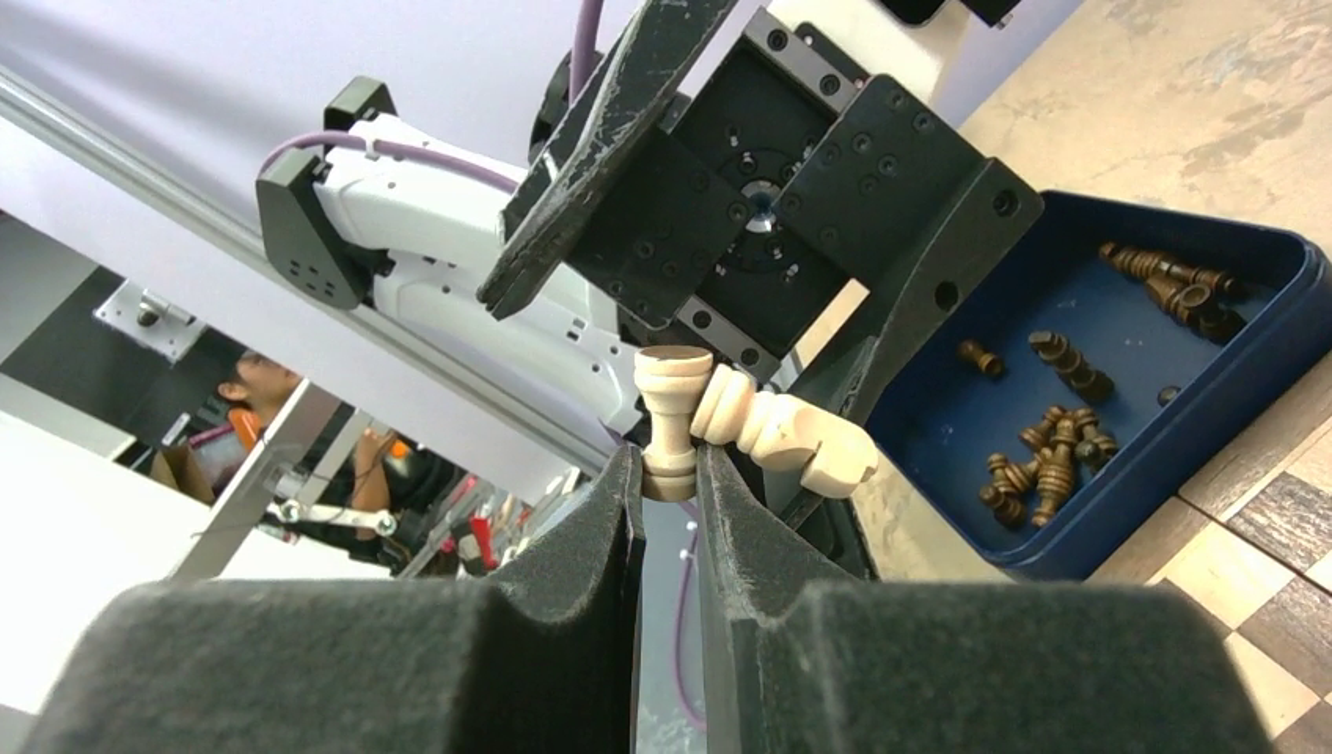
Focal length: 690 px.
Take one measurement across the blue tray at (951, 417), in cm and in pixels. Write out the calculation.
Real size ≈ 20.7 cm
Opposite edges: (936, 507), (1239, 223)
Size in pixels = sqrt((1239 - 936)^2 + (507 - 223)^2) = 415 px
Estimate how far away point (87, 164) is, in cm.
69.8
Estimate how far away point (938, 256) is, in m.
0.184
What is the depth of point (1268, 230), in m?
0.281
